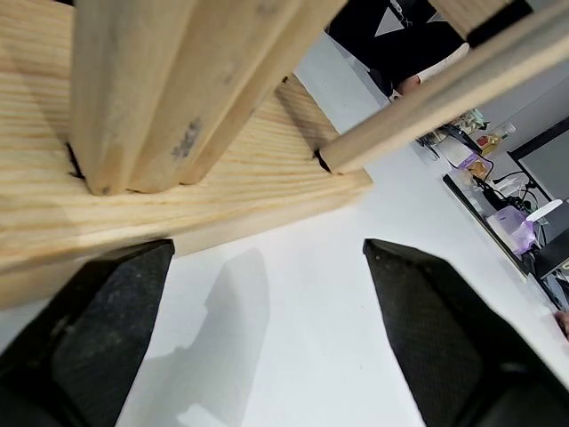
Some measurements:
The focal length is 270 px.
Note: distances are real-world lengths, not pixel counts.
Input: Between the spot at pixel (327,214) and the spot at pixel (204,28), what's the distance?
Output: The distance is about 157 mm.
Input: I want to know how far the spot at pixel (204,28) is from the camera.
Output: Approximately 57 mm.
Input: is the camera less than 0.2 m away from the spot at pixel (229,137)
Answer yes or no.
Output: yes
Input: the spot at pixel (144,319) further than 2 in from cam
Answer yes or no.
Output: yes
